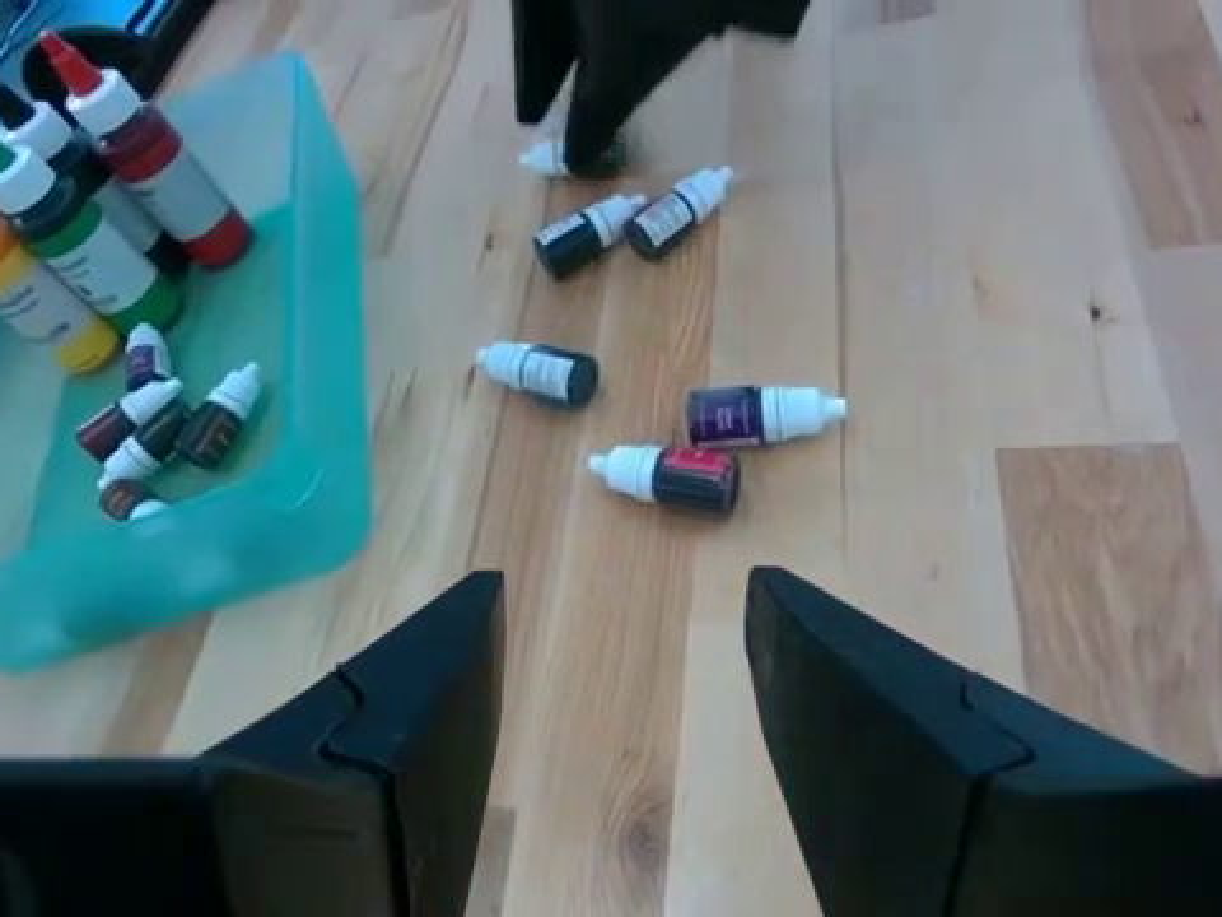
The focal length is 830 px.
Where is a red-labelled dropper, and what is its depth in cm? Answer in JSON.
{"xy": [138, 143], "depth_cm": 36.8}
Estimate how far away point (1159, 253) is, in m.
0.262
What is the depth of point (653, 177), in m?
0.358
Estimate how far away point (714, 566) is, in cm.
25.2
